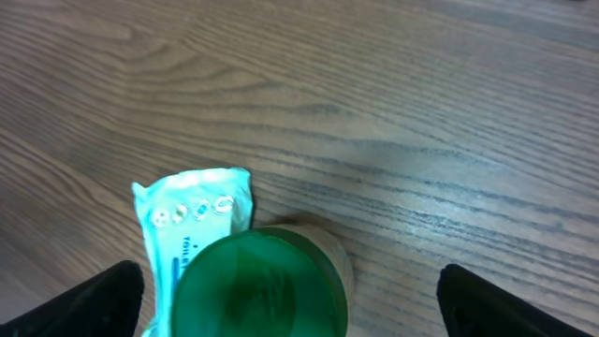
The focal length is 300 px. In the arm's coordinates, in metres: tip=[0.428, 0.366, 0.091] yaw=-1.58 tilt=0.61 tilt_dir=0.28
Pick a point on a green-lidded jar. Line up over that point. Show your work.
Green-lidded jar: at (257, 286)
Going straight down, the gripper lands at: (303, 270)
Offset right in the image ≈ -0.017 m
Offset up in the image ≈ -0.006 m
Image right, in the arm's axes = (cos(yaw), sin(yaw)) = (cos(-1.58), sin(-1.58)) = (-0.009, -1.000)
Image up, in the arm's axes = (-sin(yaw), cos(yaw)) = (1.000, -0.009)
Move = offset right × image right + offset up × image up = -0.017 × (-0.009, -1.000) + (-0.006) × (1.000, -0.009) = (-0.006, 0.017) m
Target = tip + move = (0.428, 0.366) + (-0.006, 0.017) = (0.422, 0.383) m
Distance to move = √((-0.006)² + 0.017²) = 0.018 m
Already lined up (within 0.02 m)? 0.018 < 0.02, so yes
